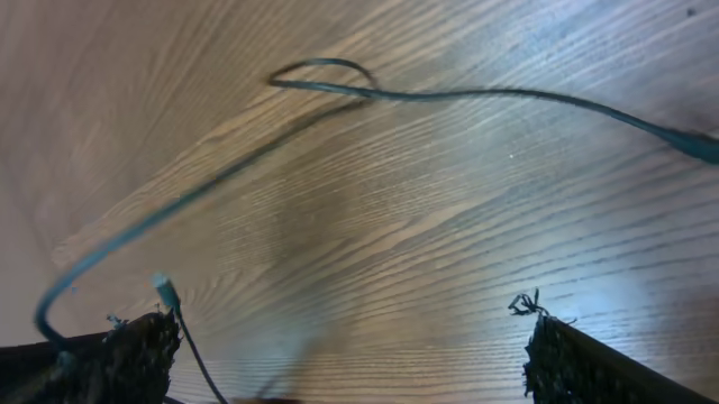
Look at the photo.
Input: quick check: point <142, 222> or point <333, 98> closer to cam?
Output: point <333, 98>
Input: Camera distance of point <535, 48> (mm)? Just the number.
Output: 229
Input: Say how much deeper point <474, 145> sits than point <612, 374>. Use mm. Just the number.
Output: 199
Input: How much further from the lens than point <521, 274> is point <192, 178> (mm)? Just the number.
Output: 185
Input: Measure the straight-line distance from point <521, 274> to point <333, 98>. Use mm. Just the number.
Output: 209
